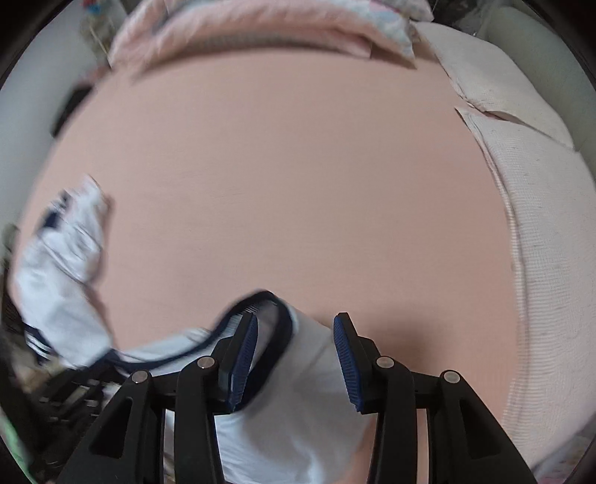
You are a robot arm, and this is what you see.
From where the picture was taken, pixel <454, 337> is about 0.221 metres away.
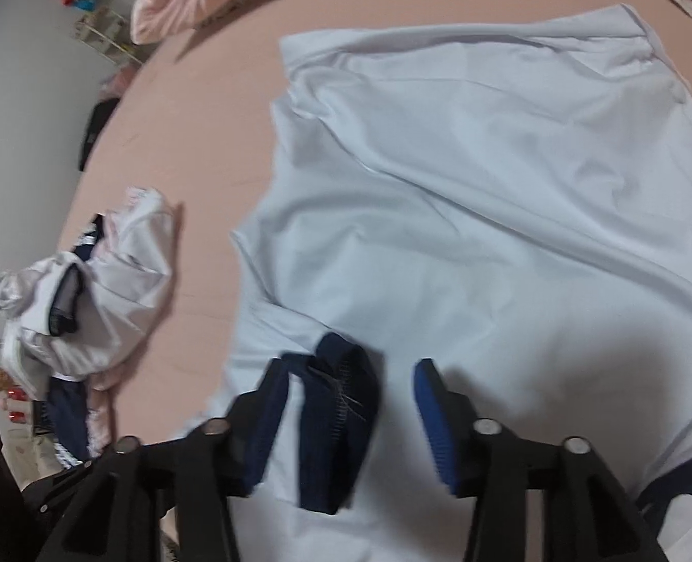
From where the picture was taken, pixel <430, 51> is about 0.194 metres away.
